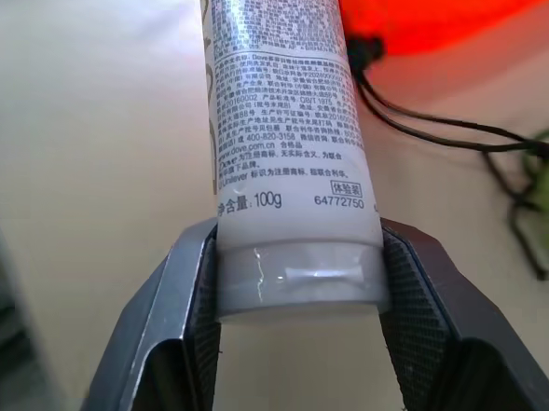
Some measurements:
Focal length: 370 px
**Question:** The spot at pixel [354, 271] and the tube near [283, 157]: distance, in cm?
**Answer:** About 2.7 centimeters

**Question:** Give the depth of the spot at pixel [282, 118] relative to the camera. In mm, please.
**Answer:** About 82 millimeters

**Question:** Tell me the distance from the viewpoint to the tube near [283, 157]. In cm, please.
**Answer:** About 7.7 centimeters

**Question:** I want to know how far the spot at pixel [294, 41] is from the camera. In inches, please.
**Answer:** About 3.8 inches

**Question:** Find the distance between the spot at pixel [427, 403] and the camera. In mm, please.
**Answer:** About 65 millimeters

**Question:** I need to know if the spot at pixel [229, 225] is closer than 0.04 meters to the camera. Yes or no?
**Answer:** No

